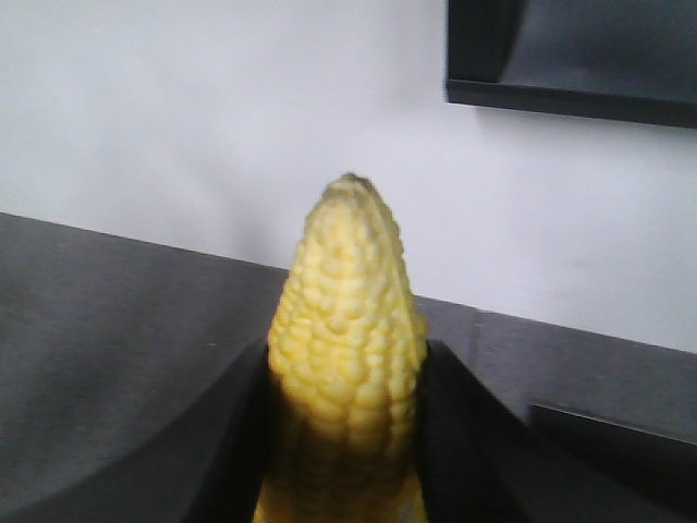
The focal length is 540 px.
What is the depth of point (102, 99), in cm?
59.1
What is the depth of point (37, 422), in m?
0.592
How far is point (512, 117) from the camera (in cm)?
45.0
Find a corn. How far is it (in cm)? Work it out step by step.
Position in the image: (346, 335)
Opposite edges: (269, 348), (424, 350)
Size in the image = √((424 - 269)² + (350 - 348)²) = 155 px
True size ≈ 3.0 cm
Distance from the camera = focal length × true size / size in the image = 540 × 3.0 / 155 = 10.5 cm
